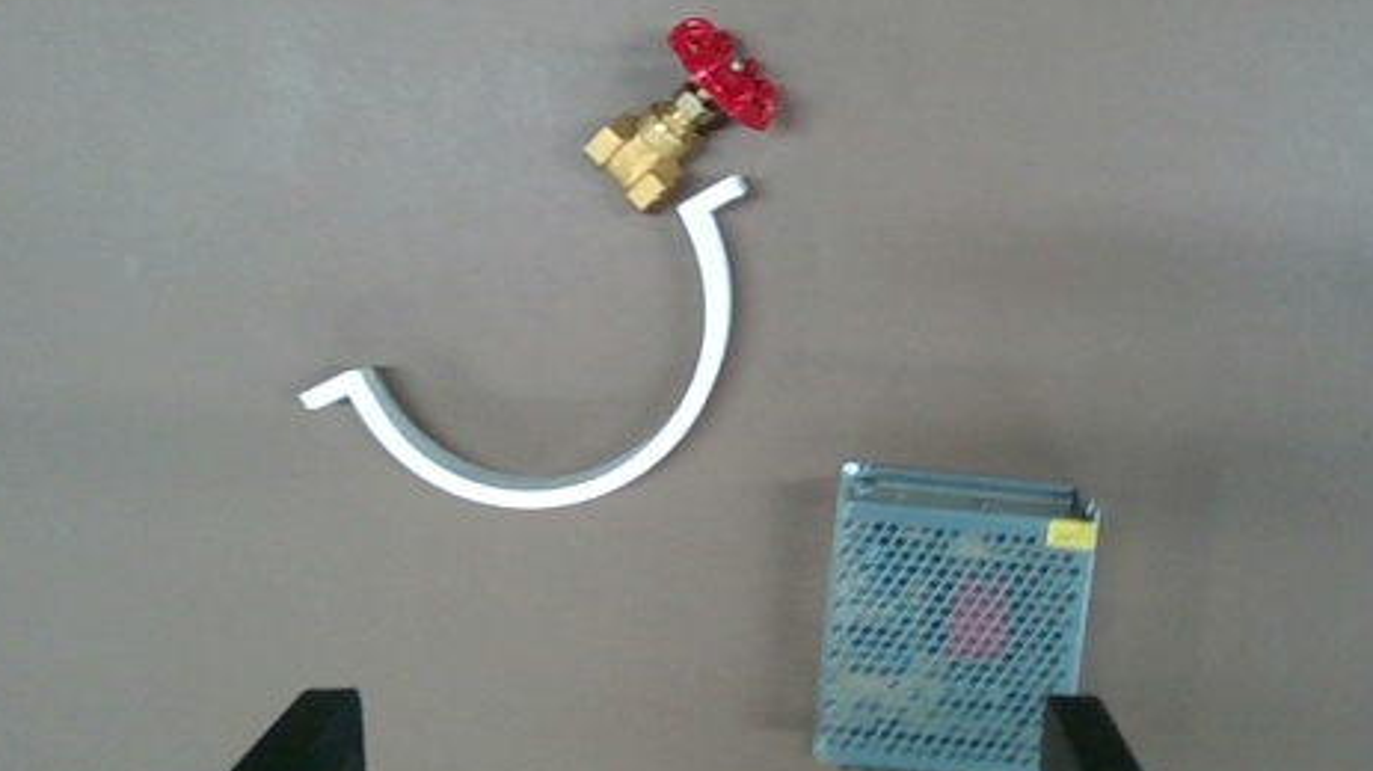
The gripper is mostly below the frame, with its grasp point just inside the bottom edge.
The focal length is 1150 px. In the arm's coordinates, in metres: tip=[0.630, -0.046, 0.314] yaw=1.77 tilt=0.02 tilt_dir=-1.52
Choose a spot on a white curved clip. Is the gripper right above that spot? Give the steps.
White curved clip: at (452, 472)
Spot straight below the gripper: (767, 404)
Error right in the image ≈ -0.128 m
Error up in the image ≈ -0.023 m
Image right, in the arm's axes = (cos(yaw), sin(yaw)) = (cos(1.77), sin(1.77)) = (-0.198, 0.980)
Image up, in the arm's axes = (-sin(yaw), cos(yaw)) = (-0.980, -0.198)
Move = error right × image right + error up × image up = -0.128 × (-0.198, 0.980) + (-0.023) × (-0.980, -0.198) = (0.048, -0.121) m
Goal = tip + move = (0.630, -0.046) + (0.048, -0.121) = (0.678, -0.167) m
Distance to move = √(0.048² + (-0.121)²) = 0.130 m
Lined up (within 0.02 m)? 0.130 ≥ 0.02, so no
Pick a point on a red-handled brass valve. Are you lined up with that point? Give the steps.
Red-handled brass valve: at (642, 146)
Spot straight below the gripper: (767, 404)
Error right in the image ≈ -0.046 m
Error up in the image ≈ 0.107 m
Image right, in the arm's axes = (cos(yaw), sin(yaw)) = (cos(1.77), sin(1.77)) = (-0.198, 0.980)
Image up, in the arm's axes = (-sin(yaw), cos(yaw)) = (-0.980, -0.198)
Move = error right × image right + error up × image up = -0.046 × (-0.198, 0.980) + 0.107 × (-0.980, -0.198) = (-0.096, -0.066) m
Goal = tip + move = (0.630, -0.046) + (-0.096, -0.066) = (0.534, -0.112) m
Distance to move = √((-0.096)² + (-0.066)²) = 0.116 m
Lined up (within 0.02 m)? 0.116 ≥ 0.02, so no
